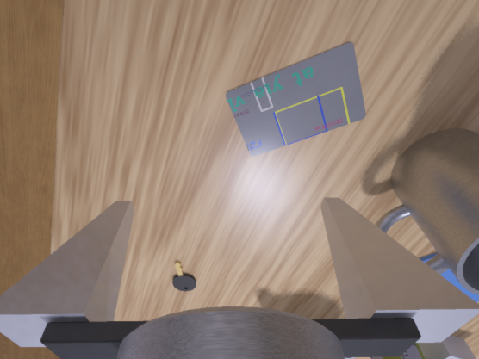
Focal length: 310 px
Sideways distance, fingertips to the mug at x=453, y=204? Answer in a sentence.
The left/right displacement of the mug at x=453, y=204 relative to the tool tip is 13.1cm to the right.
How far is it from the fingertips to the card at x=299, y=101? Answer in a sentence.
The gap from the gripper tips to the card at x=299, y=101 is around 11.0cm.
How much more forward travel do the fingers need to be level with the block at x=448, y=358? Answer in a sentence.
Along the tool axis, the block at x=448, y=358 sits beyond the tool tip by 1.5cm.
